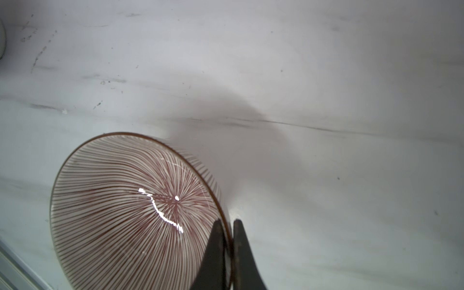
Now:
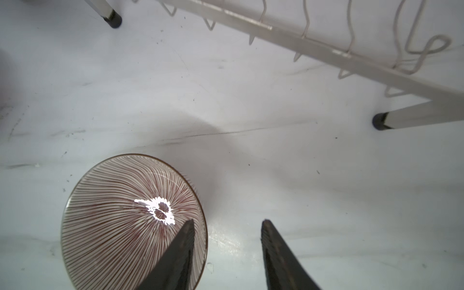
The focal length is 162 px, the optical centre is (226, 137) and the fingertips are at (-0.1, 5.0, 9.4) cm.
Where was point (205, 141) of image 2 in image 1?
[284, 133]
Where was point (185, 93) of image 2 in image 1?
[271, 58]
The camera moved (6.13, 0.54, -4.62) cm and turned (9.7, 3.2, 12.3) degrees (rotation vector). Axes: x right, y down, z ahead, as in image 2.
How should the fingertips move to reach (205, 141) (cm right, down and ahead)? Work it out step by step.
In image 1: (284, 133)
Lens distortion: small
Without the rotation = (284, 133) rotated by (-9.7, -3.2, -12.3) degrees = (275, 149)
Parallax in x = 275 - 205 = 70 px
Pixels from centre = 275 - 226 = 49 px
Depth = (focal length * move right - pixels from centre * move ahead) / parallax = (162 * 6.13 - 49 * (-4.62)) / 70 = (993.06 - (-226.38)) / 70 = 1219.44 / 70 = 17.4 cm
Right of the camera = (x - centre x) * depth / focal length = (205 - 226) * 17.4 / 162 = -2.3 cm
Down from the camera = (y - centre y) * depth / focal length = (141 - 137) * 17.4 / 162 = 0.4 cm
Offset = (right, down, depth) - fingertips = (-2.3, 0.4, 17.4) - (-0.1, 5.0, 9.4) = (-2.2, -4.6, 8.0) cm
Between the fingers? no
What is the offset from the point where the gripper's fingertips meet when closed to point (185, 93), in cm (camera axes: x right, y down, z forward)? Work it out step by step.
In image 1: (271, 58)
Lens distortion: small
Without the rotation = (271, 58) rotated by (-9.7, -3.2, -12.3) degrees = (245, 84)
Parallax in x = 245 - 185 = 60 px
Pixels from centre = 245 - 226 = 19 px
Depth = (focal length * move right - pixels from centre * move ahead) / parallax = (162 * 6.13 - 19 * (-4.62)) / 60 = (993.06 - (-87.78)) / 60 = 1080.84 / 60 = 18.0 cm
Right of the camera ~ -4.4 cm
Down from the camera ~ -4.6 cm
Offset = (right, down, depth) - fingertips = (-4.4, -4.6, 18.0) - (-0.1, 5.0, 9.4) = (-4.3, -9.6, 8.6) cm
Between the fingers? no
